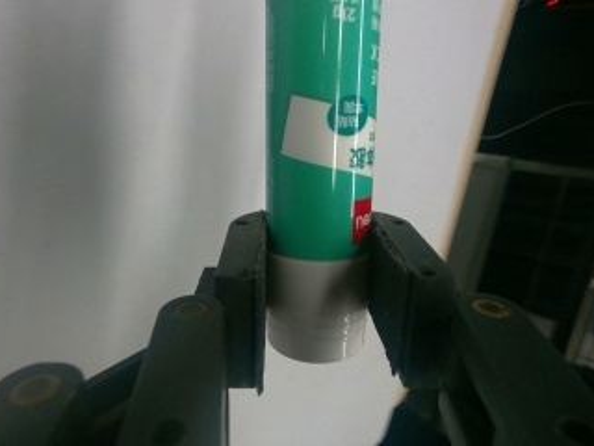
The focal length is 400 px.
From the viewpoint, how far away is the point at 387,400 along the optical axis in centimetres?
36.3

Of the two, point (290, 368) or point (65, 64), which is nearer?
point (65, 64)

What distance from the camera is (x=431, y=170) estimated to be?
1.046 ft

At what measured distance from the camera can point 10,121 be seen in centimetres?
10.2

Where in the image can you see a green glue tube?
[320, 140]

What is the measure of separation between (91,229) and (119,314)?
0.111 feet

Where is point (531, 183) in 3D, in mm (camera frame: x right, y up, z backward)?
(860, 147, -1511)

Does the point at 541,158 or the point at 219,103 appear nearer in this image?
the point at 219,103

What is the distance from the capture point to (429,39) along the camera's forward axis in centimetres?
27.0

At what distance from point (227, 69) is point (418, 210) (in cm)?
21.0

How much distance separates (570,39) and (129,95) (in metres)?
1.756

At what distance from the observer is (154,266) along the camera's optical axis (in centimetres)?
14.7

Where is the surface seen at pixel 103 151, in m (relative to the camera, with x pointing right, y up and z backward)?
(-0.060, 0.022, -0.123)

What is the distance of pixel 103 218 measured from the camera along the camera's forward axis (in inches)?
5.02

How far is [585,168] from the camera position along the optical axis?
1.418 metres

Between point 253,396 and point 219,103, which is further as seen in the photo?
point 253,396

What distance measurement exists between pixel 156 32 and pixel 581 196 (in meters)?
1.656

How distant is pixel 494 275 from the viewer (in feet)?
5.283
